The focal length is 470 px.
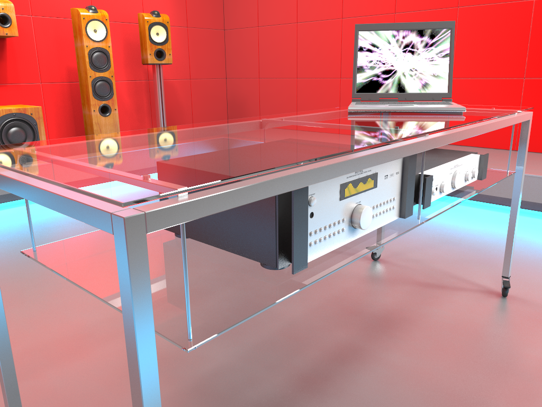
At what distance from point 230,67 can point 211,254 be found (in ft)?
14.7

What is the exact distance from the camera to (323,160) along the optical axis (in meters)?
0.98

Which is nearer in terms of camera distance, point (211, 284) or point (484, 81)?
point (211, 284)

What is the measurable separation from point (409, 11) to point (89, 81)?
98.8 inches

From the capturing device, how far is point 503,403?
119 cm

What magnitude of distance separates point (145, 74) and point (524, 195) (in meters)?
3.36

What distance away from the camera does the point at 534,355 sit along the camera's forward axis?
1385 millimetres

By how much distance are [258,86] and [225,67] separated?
53 centimetres

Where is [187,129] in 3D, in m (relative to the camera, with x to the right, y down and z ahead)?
(-0.19, -0.17, 1.08)

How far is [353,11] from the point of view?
3970mm

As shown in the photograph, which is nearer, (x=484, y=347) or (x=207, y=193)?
(x=207, y=193)

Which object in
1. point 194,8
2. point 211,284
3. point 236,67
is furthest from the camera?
point 236,67

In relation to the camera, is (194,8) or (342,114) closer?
(342,114)

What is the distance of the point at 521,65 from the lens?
322 centimetres

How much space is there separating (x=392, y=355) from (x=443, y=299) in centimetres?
45

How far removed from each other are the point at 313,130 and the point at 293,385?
2.27ft

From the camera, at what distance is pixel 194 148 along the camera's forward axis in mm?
812

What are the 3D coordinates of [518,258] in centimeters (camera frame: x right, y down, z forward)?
(111, 24, 210)

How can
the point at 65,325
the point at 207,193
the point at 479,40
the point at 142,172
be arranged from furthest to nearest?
the point at 479,40 → the point at 65,325 → the point at 142,172 → the point at 207,193

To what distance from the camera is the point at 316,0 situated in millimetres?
4195

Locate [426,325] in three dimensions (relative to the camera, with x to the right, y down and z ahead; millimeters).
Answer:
(517, 405, 1556)

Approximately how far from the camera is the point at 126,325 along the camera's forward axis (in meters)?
0.53

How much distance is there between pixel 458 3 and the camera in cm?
341
